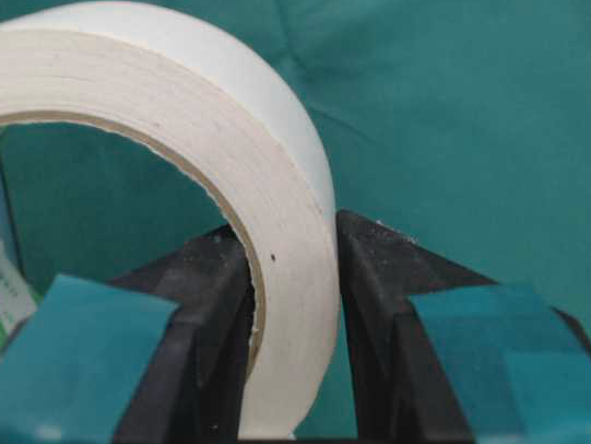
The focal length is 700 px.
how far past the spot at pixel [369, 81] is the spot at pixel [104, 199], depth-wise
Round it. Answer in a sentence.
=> The depth of the spot at pixel [104, 199] exceeds that of the spot at pixel [369, 81] by 7 cm.
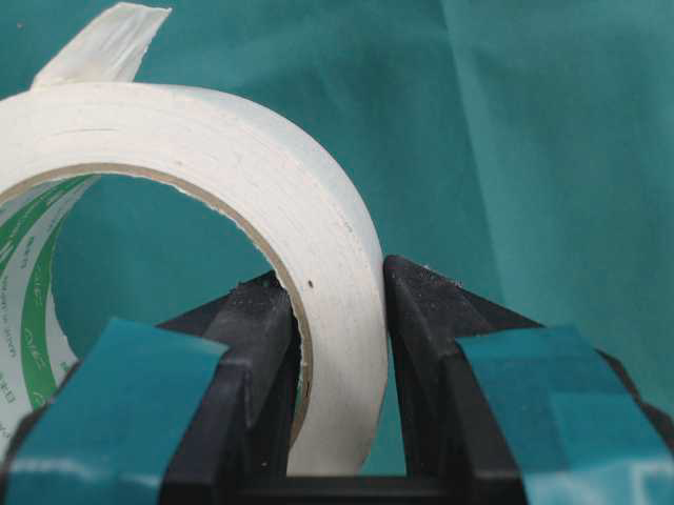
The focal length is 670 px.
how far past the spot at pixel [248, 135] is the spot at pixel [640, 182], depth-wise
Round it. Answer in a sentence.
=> The depth of the spot at pixel [640, 182] exceeds that of the spot at pixel [248, 135] by 21 cm.
